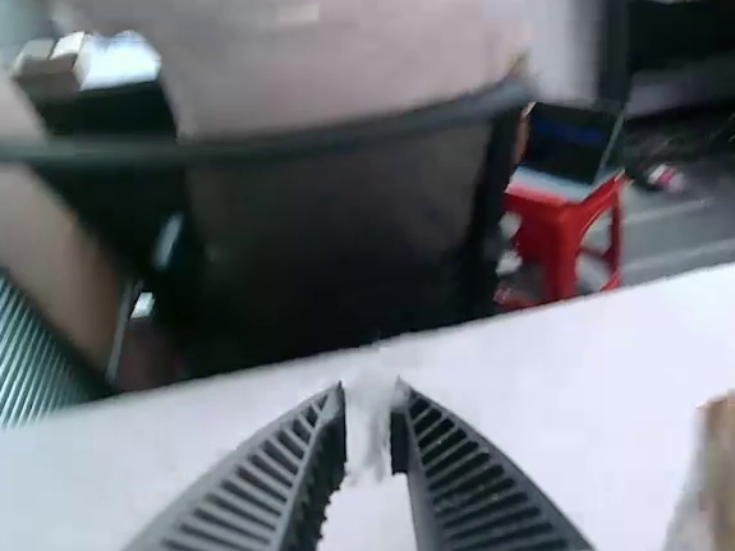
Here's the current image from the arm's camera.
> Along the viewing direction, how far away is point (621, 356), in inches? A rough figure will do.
about 18 in
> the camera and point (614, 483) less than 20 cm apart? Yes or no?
no
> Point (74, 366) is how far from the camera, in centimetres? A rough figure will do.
about 110 cm
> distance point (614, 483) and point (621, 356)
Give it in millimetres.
about 119 mm
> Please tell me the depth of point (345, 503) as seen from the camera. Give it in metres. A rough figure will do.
about 0.37 m
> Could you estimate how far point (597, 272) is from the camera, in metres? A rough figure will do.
about 1.62 m
